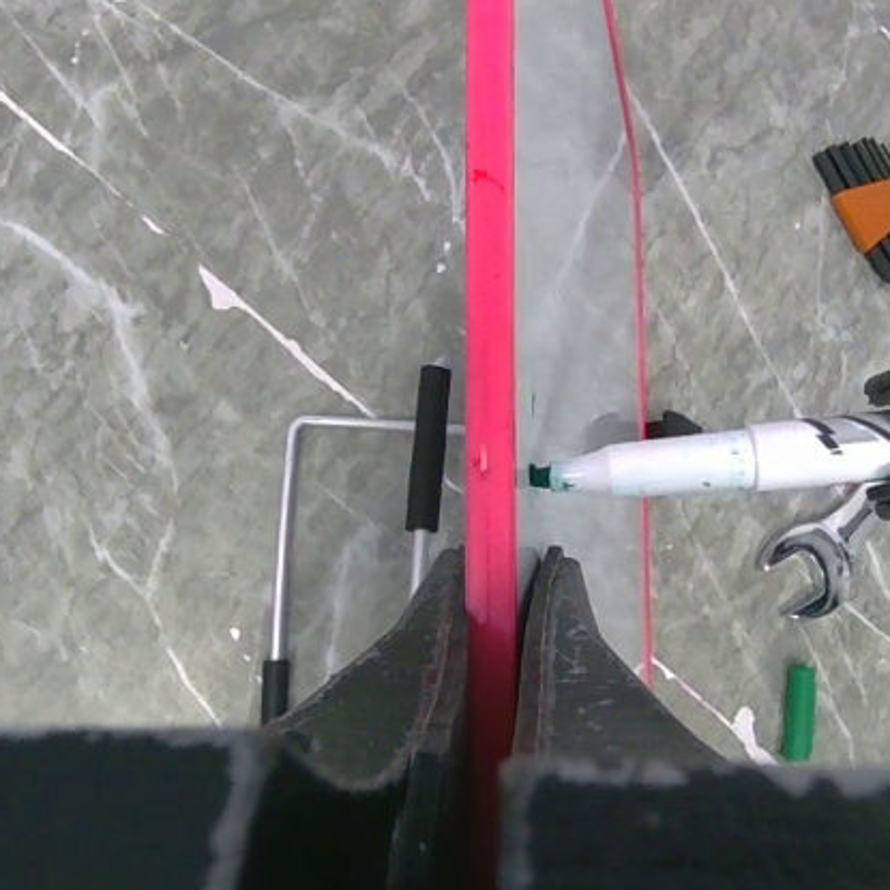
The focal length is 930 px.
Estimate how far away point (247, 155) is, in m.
0.386
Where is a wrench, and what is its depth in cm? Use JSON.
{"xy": [818, 537], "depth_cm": 42.6}
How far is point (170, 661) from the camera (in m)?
0.350
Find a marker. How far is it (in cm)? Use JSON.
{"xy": [880, 445], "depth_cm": 12.8}
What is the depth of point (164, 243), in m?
0.372
